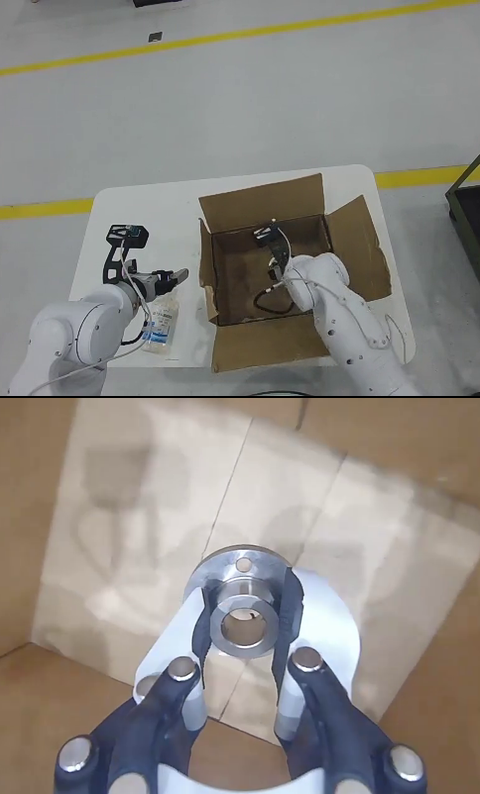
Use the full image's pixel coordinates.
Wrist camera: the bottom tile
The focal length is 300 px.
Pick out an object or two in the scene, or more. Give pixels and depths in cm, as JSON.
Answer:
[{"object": "box floor", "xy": [171, 483], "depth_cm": 20.3}, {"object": "round metal flanged bushing", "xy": [241, 574], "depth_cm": 12.9}]

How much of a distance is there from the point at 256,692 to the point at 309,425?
0.187 metres

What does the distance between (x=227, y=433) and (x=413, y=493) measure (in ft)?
0.412

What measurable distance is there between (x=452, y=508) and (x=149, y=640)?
23.5cm

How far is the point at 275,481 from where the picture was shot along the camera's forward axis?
0.193m

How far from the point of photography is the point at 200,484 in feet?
0.658

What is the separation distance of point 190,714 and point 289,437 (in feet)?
0.570

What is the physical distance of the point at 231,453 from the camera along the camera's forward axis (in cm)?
19.2

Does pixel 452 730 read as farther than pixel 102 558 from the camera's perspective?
No

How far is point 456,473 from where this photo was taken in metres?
0.140

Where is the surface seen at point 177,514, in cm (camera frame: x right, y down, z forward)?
(-4.6, -5.6, 20.8)

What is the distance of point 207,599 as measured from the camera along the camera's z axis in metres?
0.124

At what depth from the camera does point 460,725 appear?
0.156m

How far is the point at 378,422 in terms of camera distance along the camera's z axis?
0.121 metres

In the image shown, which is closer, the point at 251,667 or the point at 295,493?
the point at 295,493

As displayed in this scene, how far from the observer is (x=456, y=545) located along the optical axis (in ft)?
0.619

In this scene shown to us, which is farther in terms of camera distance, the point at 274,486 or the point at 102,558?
the point at 102,558

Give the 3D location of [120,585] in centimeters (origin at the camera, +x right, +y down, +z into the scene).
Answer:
(-9.4, -0.7, 22.8)
